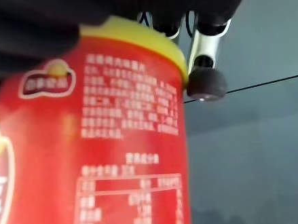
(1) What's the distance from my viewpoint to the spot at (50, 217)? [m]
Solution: Around 0.052m
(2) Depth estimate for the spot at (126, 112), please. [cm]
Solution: Around 6.4cm
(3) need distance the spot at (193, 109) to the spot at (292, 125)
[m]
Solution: Around 0.103m
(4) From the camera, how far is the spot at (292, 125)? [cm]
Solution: Around 22.6cm
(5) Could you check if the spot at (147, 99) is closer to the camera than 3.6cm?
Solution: No
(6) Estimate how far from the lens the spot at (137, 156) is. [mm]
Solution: Around 62mm
